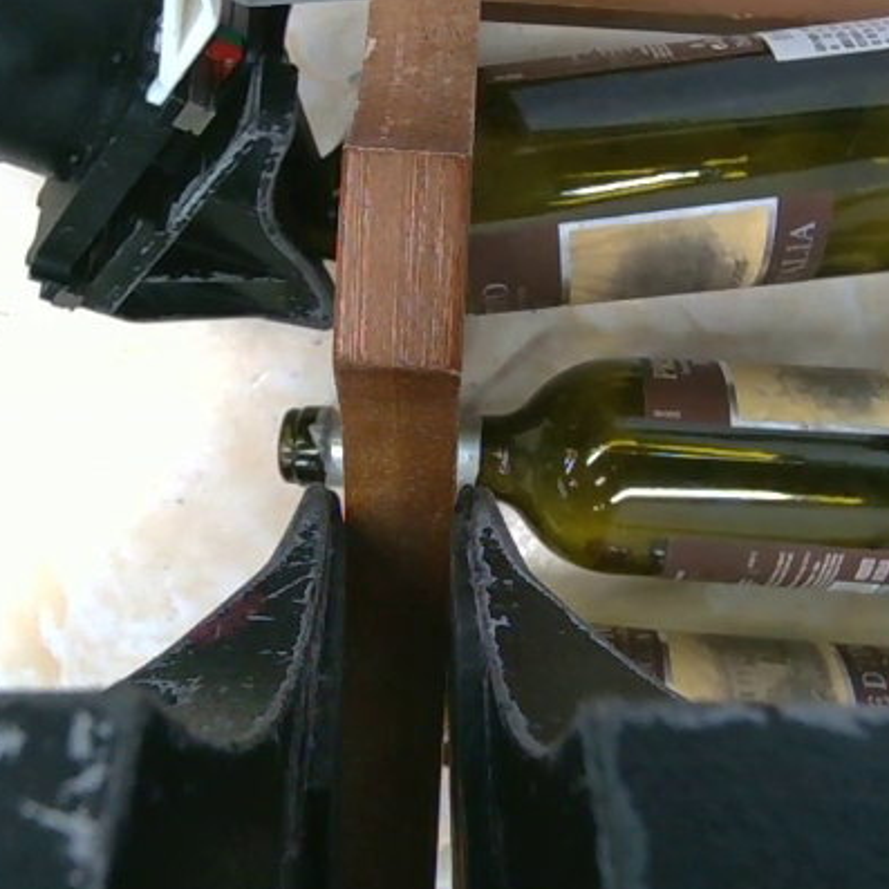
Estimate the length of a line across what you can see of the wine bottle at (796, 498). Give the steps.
Physical size ≈ 7.0 cm
Edge pixels: (791, 586), (805, 367)
Size in pixels = √((805 − 791)² + (586 − 367)²) = 219 px
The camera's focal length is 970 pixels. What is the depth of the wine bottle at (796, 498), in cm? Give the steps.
Distance from the camera = focal length × physical size / size in pixels = 970 × 7.0 / 219 = 31.0 cm
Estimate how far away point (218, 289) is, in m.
0.292
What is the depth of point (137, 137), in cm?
21.7
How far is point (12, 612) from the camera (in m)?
0.377
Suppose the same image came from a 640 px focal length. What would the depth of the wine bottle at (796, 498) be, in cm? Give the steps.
Distance from the camera = focal length × physical size / size in pixels = 640 × 7.0 / 219 = 20.5 cm
